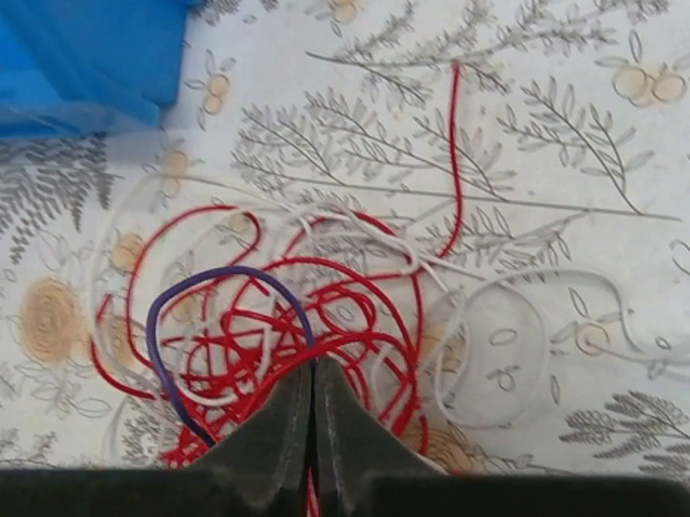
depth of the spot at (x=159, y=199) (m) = 0.245
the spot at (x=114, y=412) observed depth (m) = 0.243
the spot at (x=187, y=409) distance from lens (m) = 0.224
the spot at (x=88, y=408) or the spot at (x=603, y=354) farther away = spot at (x=88, y=408)
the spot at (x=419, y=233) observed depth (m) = 0.199
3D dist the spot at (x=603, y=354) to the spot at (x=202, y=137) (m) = 0.170
